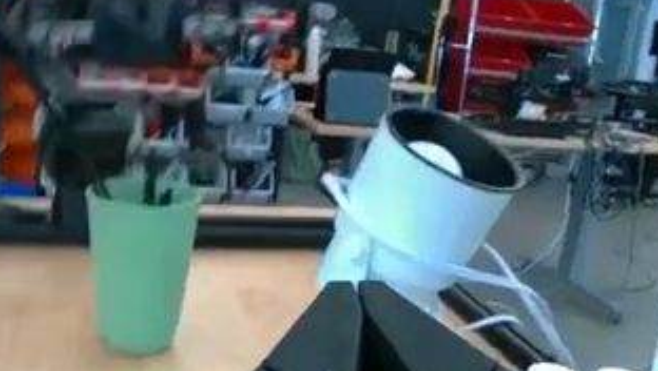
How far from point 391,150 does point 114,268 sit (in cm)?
21.5

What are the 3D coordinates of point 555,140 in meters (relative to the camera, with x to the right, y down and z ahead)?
(0.828, -0.166, 2.580)

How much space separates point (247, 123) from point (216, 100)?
13.2cm

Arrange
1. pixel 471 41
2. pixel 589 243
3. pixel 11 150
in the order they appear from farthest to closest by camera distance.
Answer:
1. pixel 471 41
2. pixel 589 243
3. pixel 11 150

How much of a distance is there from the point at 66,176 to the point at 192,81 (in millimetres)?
1593

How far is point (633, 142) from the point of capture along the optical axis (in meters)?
2.688

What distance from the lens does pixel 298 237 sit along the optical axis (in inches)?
31.63

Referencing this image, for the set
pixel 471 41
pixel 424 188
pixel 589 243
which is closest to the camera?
pixel 424 188

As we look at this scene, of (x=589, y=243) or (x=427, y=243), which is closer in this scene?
(x=427, y=243)

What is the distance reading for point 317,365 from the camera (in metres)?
0.075

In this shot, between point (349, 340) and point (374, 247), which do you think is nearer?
point (349, 340)

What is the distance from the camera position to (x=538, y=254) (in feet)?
10.979

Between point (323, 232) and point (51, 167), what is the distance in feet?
1.036

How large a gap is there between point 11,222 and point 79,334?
0.238 m

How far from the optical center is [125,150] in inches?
27.50

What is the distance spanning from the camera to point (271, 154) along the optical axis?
2382 millimetres

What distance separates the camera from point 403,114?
1.656 feet

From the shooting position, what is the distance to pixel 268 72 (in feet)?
7.538

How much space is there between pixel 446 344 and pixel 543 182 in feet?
14.700

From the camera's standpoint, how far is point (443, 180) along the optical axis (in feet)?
1.480

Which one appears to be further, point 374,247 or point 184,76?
point 184,76

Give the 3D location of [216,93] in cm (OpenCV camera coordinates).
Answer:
(-37.8, -30.5, 228.1)

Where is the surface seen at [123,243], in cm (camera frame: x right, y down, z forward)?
(-14.6, 4.1, 48.0)
